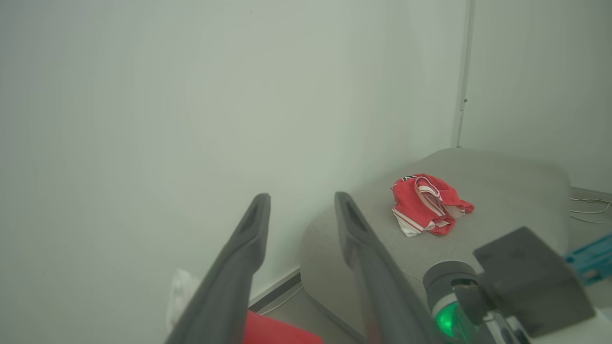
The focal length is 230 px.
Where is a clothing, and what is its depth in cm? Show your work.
Location: (430, 206)
Edge pixels: (402, 178), (449, 231)
Apparent size = √((449 − 402)² + (231 − 178)²) = 71 px
Physical size ≈ 17.4 cm
Depth = focal length × physical size / apparent size = 230 × 17.4 / 71 = 56.4 cm
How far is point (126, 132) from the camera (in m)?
0.455
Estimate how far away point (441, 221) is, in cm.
55.2
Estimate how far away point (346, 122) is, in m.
0.890
